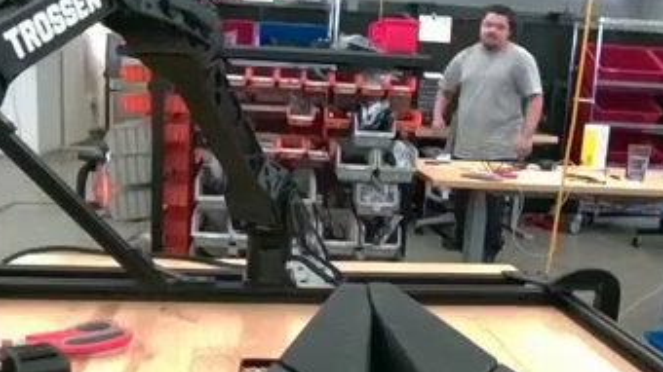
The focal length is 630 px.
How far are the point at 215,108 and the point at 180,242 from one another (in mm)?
2097

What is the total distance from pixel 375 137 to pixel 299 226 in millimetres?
1800

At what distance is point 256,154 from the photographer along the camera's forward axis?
68.7cm

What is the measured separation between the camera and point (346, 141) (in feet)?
8.414

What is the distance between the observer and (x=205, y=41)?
563mm

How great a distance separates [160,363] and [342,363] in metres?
0.544

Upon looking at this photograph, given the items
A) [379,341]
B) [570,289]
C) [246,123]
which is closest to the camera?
[379,341]

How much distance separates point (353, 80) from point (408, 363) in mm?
2570

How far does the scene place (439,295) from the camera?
78.2 cm

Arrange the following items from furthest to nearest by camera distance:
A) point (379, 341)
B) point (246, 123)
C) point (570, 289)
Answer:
point (570, 289)
point (246, 123)
point (379, 341)

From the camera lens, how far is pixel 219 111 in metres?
0.614

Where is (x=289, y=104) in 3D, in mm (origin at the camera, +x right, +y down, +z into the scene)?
(-174, -330, 2557)

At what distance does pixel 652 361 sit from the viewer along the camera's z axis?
24.64 inches

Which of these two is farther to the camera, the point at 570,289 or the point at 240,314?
the point at 570,289

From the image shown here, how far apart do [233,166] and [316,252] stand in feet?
0.599

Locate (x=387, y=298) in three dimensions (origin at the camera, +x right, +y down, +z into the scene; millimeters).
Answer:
(8, 17, 96)

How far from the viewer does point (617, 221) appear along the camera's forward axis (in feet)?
15.227

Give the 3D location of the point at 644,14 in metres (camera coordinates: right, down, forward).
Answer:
(2.557, -1.404, 5.306)

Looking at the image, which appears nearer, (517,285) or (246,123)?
(246,123)

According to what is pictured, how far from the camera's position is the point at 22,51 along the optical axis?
40.1 centimetres

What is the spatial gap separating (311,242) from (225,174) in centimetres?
17.3

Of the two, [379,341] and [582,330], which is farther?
[582,330]

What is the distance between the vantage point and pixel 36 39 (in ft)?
1.348
